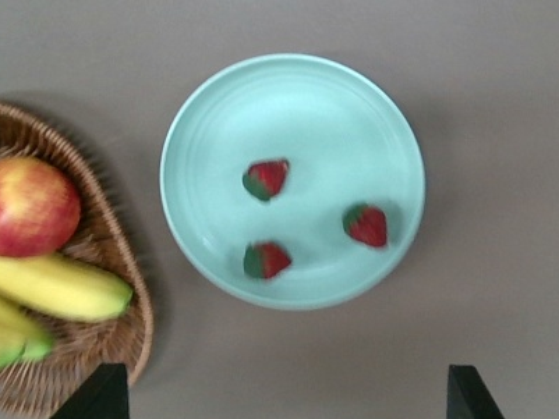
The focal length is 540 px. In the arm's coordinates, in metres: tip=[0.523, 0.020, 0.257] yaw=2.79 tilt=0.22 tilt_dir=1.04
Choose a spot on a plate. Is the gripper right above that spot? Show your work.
Plate: pixel (305, 110)
Spot straight below the gripper: (323, 151)
Offset right in the picture ~ -0.013 m
Offset up in the picture ~ 0.032 m
Picture right, in the arm's axes = (cos(yaw), sin(yaw)) = (cos(2.79), sin(2.79)) = (-0.939, 0.344)
Picture up, in the arm's axes = (-sin(yaw), cos(yaw)) = (-0.344, -0.939)
Move = offset right * picture right + offset up * picture up = -0.013 * (-0.939, 0.344) + 0.032 * (-0.344, -0.939) = (0.001, -0.035) m
New position = tip + move = (0.523, 0.020) + (0.001, -0.035) = (0.524, -0.015) m
Length of the move = sqrt(0.001**2 + (-0.035)**2) = 0.035 m
Lined up (within 0.02 m)? 0.035 >= 0.02, so no
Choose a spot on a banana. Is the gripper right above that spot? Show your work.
Banana: pixel (55, 284)
Spot straight below the gripper: (323, 151)
Offset right in the picture ~ -0.205 m
Offset up in the picture ~ -0.091 m
Picture right, in the arm's axes = (cos(yaw), sin(yaw)) = (cos(2.79), sin(2.79)) = (-0.939, 0.344)
Picture up, in the arm's axes = (-sin(yaw), cos(yaw)) = (-0.344, -0.939)
Move = offset right * picture right + offset up * picture up = -0.205 * (-0.939, 0.344) + (-0.091) * (-0.344, -0.939) = (0.224, 0.015) m
New position = tip + move = (0.523, 0.020) + (0.224, 0.015) = (0.747, 0.035) m
Length of the move = sqrt(0.224**2 + 0.015**2) = 0.225 m
Lined up (within 0.02 m)? 0.225 >= 0.02, so no
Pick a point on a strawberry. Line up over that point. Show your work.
Strawberry: pixel (364, 222)
Spot straight below the gripper: (323, 151)
Offset right in the picture ~ 0.030 m
Offset up in the picture ~ -0.048 m
Picture right, in the arm's axes = (cos(yaw), sin(yaw)) = (cos(2.79), sin(2.79)) = (-0.939, 0.344)
Picture up, in the arm's axes = (-sin(yaw), cos(yaw)) = (-0.344, -0.939)
Move = offset right * picture right + offset up * picture up = 0.030 * (-0.939, 0.344) + (-0.048) * (-0.344, -0.939) = (-0.012, 0.055) m
New position = tip + move = (0.523, 0.020) + (-0.012, 0.055) = (0.511, 0.075) m
Length of the move = sqrt((-0.012)**2 + 0.055**2) = 0.056 m
Lined up before the move (within 0.02 m)? 0.056 >= 0.02, so no
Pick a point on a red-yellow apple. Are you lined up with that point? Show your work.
Red-yellow apple: pixel (20, 212)
Spot straight below the gripper: (323, 151)
Offset right in the picture ~ -0.204 m
Offset up in the picture ~ -0.023 m
Picture right, in the arm's axes = (cos(yaw), sin(yaw)) = (cos(2.79), sin(2.79)) = (-0.939, 0.344)
Picture up, in the arm's axes = (-sin(yaw), cos(yaw)) = (-0.344, -0.939)
Move = offset right * picture right + offset up * picture up = -0.204 * (-0.939, 0.344) + (-0.023) * (-0.344, -0.939) = (0.199, -0.049) m
New position = tip + move = (0.523, 0.020) + (0.199, -0.049) = (0.722, -0.029) m
Length of the move = sqrt(0.199**2 + (-0.049)**2) = 0.205 m
Lined up (within 0.02 m)? 0.205 >= 0.02, so no
